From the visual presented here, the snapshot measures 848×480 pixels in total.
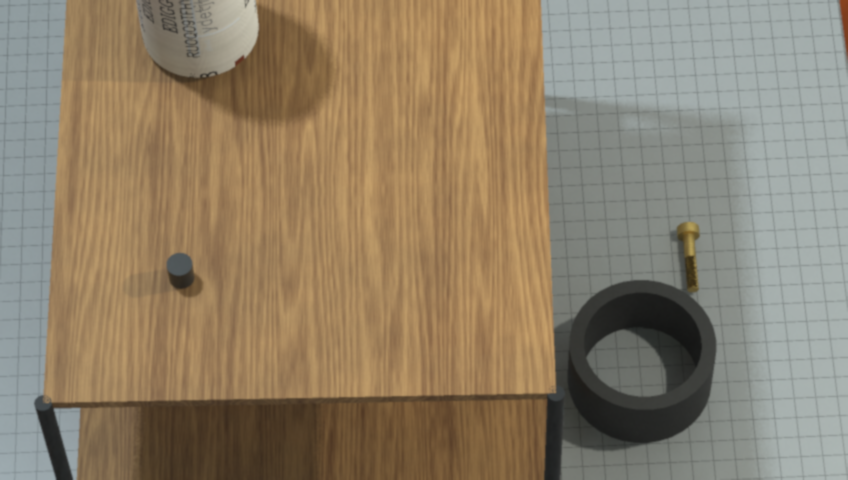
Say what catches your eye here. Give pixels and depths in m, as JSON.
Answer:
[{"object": "bolt", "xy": [688, 239], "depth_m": 2.001}, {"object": "cap", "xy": [180, 270], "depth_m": 1.649}]

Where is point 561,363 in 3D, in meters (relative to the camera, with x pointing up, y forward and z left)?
(-0.082, 1.969, -0.091)

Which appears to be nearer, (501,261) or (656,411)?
(501,261)

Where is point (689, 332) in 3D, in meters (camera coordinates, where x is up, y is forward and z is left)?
(-0.060, 1.949, -0.174)

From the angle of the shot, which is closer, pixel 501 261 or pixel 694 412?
pixel 501 261

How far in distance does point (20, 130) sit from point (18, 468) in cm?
26.0

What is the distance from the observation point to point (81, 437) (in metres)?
1.778

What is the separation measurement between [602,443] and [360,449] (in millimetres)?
228

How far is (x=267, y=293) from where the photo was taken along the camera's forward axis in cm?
165.8

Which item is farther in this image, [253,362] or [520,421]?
[520,421]

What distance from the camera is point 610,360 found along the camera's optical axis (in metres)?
1.969

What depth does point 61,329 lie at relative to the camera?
1.649 meters

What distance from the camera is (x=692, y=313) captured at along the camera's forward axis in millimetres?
1931

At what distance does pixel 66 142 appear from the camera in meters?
1.710

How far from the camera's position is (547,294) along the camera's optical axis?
1.655 m

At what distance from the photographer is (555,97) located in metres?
2.073

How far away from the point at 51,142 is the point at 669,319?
448mm

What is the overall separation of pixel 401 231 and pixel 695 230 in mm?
379
